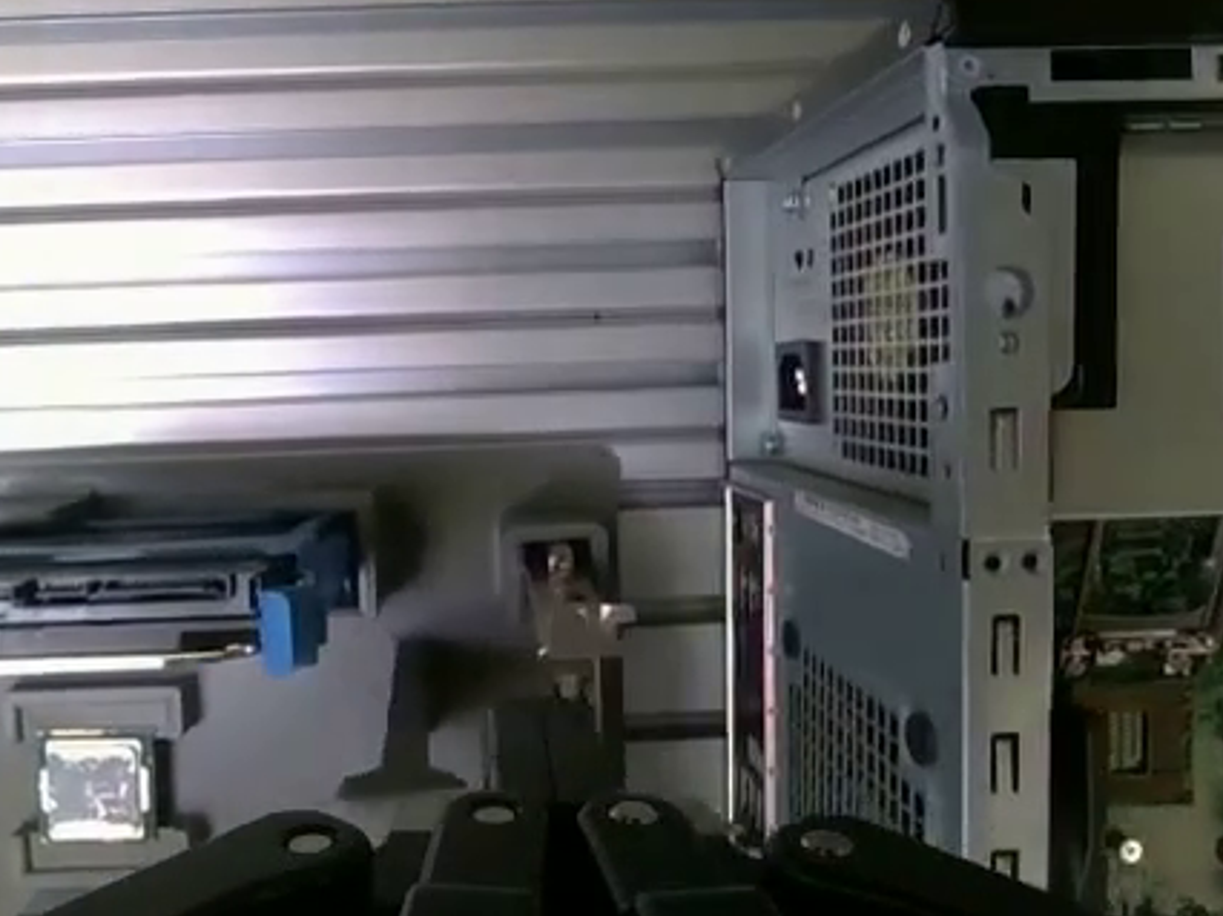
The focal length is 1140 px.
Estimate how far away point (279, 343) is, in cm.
37.4
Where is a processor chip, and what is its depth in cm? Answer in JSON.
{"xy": [96, 776], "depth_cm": 36.1}
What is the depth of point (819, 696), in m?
0.286
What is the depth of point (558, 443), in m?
0.376
